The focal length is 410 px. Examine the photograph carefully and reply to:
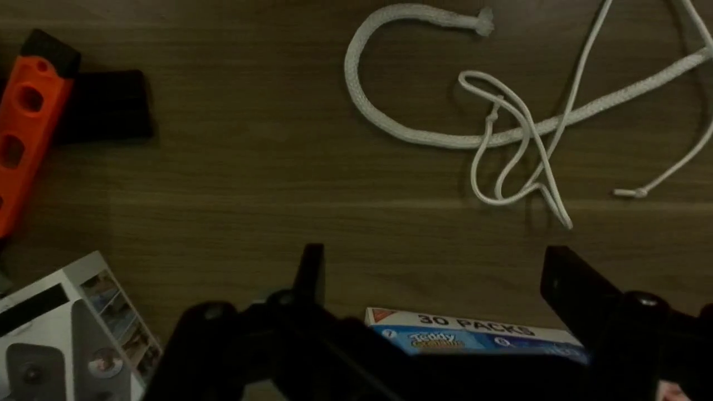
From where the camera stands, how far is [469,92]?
16.54 inches

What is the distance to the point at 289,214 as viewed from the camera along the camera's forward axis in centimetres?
43.7

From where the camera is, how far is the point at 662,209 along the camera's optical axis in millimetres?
453

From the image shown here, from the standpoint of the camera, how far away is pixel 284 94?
1.354 ft

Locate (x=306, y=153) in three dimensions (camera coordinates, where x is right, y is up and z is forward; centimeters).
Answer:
(-5.4, 5.1, 42.6)

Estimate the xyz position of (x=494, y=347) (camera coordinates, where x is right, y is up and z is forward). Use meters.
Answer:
(0.138, -0.146, 0.410)

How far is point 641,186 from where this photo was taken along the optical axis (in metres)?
0.447

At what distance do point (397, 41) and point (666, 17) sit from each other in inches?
10.76

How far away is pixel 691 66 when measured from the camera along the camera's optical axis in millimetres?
418

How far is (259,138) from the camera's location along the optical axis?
0.420m

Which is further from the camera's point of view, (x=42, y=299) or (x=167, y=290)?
(x=167, y=290)

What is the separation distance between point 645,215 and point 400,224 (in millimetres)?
273

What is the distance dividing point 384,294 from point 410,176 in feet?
0.448

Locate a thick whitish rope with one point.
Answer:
(424,137)

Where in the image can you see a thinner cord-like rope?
[498,202]

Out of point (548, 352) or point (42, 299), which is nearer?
point (42, 299)

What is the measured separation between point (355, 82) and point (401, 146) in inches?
3.17

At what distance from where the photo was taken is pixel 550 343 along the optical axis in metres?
0.440
